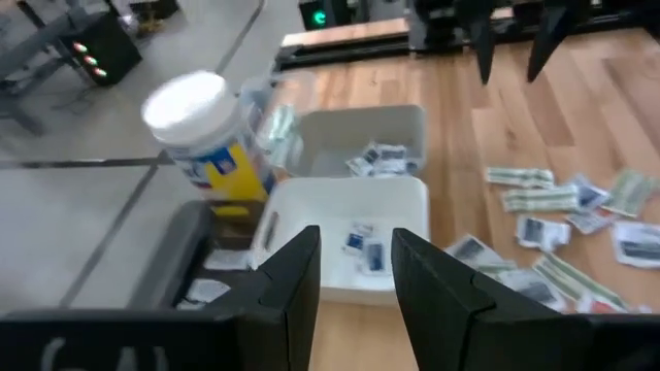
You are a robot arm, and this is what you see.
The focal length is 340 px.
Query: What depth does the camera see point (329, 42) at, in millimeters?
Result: 797 mm
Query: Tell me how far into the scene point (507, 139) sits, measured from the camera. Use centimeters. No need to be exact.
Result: 51 cm
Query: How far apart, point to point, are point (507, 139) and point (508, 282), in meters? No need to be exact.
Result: 0.24 m
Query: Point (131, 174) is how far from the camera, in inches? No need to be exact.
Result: 82 in
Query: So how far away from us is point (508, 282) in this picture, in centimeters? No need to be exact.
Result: 37 cm
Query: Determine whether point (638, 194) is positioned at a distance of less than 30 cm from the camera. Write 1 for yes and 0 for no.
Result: 0
